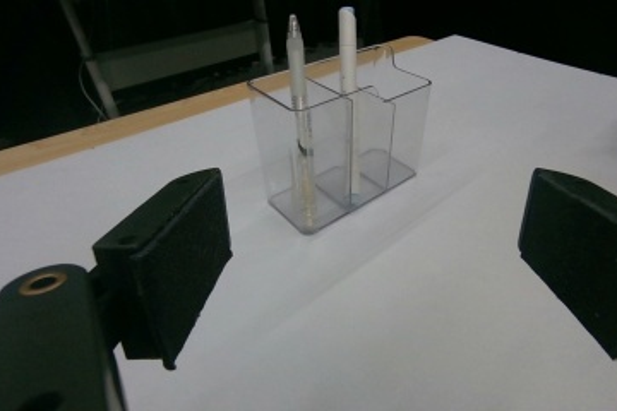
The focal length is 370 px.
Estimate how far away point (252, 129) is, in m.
0.412
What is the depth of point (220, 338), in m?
0.216
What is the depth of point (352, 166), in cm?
27.2
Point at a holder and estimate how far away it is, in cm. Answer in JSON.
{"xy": [328, 175], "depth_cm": 25.9}
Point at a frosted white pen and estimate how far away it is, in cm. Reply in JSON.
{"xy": [348, 41], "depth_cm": 27.0}
